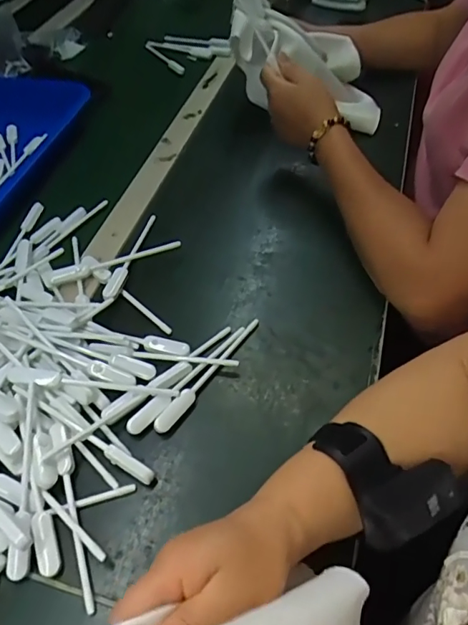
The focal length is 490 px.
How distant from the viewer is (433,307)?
0.452 m

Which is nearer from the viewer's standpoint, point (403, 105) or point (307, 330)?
point (307, 330)

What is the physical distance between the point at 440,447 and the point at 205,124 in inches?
20.97

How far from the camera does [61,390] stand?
16.75 inches

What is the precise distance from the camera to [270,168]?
0.671 metres

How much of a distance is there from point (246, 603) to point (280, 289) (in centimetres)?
31.9

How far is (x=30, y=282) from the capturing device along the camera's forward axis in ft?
1.734

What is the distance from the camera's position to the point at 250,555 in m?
0.268

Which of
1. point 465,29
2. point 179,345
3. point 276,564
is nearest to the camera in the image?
point 276,564

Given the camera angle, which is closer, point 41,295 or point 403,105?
point 41,295

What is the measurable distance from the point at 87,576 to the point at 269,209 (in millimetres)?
440

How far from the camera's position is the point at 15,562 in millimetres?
349

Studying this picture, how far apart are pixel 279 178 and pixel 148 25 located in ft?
2.176

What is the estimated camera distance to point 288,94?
582 mm

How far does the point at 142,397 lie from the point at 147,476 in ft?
0.227

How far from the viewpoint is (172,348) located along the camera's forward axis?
46.4cm

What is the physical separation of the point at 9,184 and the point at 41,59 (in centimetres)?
38.4

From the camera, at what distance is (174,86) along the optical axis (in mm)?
846

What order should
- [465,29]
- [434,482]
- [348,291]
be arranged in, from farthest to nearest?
1. [465,29]
2. [348,291]
3. [434,482]

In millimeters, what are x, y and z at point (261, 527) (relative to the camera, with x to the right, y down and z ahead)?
(16, 124, 285)

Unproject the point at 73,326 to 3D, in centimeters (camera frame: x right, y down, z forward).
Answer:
(-15.0, 1.3, 45.9)

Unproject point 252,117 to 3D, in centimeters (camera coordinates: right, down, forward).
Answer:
(2.7, -28.3, 71.7)
